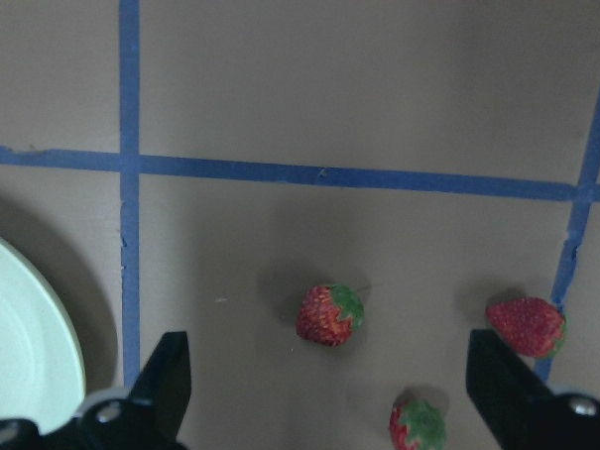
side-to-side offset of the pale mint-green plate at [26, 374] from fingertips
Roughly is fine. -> 17 centimetres left
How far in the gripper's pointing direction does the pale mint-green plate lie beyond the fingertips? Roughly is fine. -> approximately 9 centimetres
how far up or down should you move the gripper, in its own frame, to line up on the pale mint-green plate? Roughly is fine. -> 6 centimetres down
